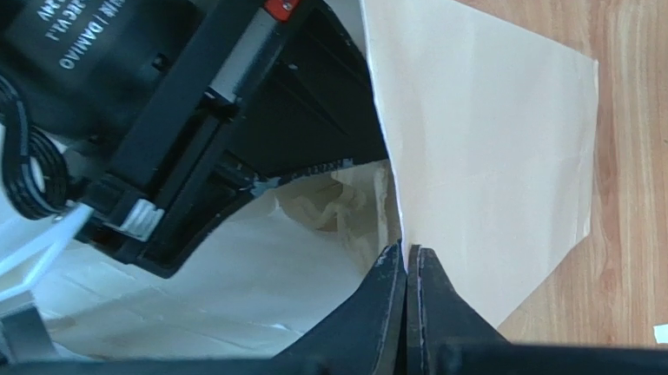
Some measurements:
If you stretched a string from pixel column 344, row 234 straight to pixel column 447, row 292, how long would it be (millimeters)? Just the number.
280

Depth reading at pixel column 178, row 100 (millimeters)? Just the number.
153

farther from camera: pixel column 115, row 77 than pixel column 344, row 234? Reply YES or NO.
NO

Depth reading at pixel column 492, row 332 (millimeters)? Just the number.
85

